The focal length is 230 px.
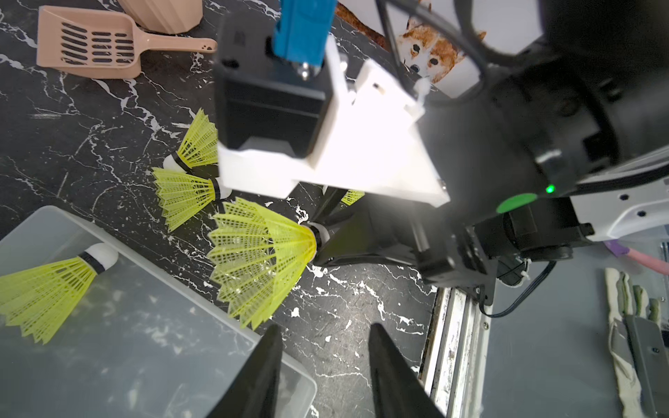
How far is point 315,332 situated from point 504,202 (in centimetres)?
26.0

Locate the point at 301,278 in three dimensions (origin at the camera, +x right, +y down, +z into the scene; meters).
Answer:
(-0.033, 0.090, 0.300)

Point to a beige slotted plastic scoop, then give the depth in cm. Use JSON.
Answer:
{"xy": [87, 47], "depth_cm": 30.3}

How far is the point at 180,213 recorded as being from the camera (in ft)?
0.804

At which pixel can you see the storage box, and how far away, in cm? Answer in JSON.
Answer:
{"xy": [145, 348], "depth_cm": 23.4}

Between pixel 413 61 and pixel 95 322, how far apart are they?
652 millimetres

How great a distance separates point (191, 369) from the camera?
9.43 inches

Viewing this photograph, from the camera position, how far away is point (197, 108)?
32.6 centimetres

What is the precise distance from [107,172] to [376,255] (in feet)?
1.068

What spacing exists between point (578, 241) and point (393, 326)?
23.3cm

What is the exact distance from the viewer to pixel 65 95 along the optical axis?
11.08 inches

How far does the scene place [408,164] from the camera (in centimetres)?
9.3

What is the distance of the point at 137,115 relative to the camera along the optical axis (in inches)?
11.80

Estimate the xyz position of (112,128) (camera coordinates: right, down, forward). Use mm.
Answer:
(-263, -87, 286)

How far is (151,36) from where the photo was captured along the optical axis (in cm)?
31.2

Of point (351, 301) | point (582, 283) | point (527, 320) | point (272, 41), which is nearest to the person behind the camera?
point (272, 41)

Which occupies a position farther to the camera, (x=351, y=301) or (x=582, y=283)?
(x=582, y=283)

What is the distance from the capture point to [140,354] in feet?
0.759

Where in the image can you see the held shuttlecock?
[260,260]
